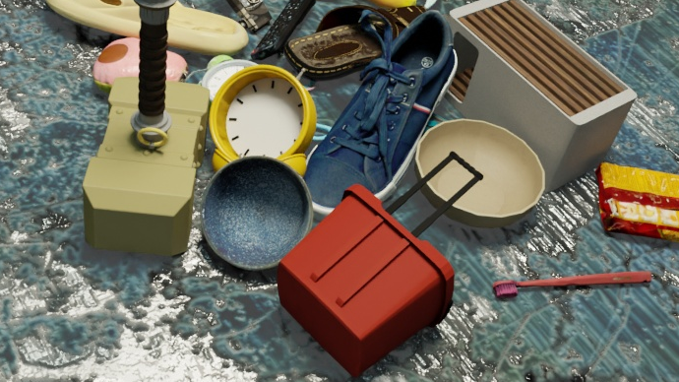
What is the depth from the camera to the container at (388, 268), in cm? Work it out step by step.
Edge pixels: (311, 337), (478, 170)
True size across the view ≈ 23.2 cm
Apparent size = √((478 − 311)² + (337 − 170)²) = 236 px
Focal length ≈ 900 px
Depth = focal length × true size ÷ apparent size = 900 × 23.2 ÷ 236 = 88.5 cm
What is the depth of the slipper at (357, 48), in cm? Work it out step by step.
Edge pixels: (311, 79), (414, 6)
True size across the view ≈ 16.7 cm
Apparent size = √((414 − 311)² + (79 − 6)²) = 126 px
Depth = focal length × true size ÷ apparent size = 900 × 16.7 ÷ 126 = 119.3 cm
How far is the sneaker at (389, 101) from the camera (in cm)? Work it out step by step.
Edge pixels: (444, 17), (320, 214)
True size across the view ≈ 26.6 cm
Apparent size = √((444 − 320)² + (214 − 17)²) = 233 px
Depth = focal length × true size ÷ apparent size = 900 × 26.6 ÷ 233 = 102.7 cm
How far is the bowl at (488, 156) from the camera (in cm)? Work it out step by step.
Edge pixels: (415, 172), (544, 172)
True size across the view ≈ 14.9 cm
Apparent size = 544 − 415 = 129 px
Depth = focal length × true size ÷ apparent size = 900 × 14.9 ÷ 129 = 104.0 cm
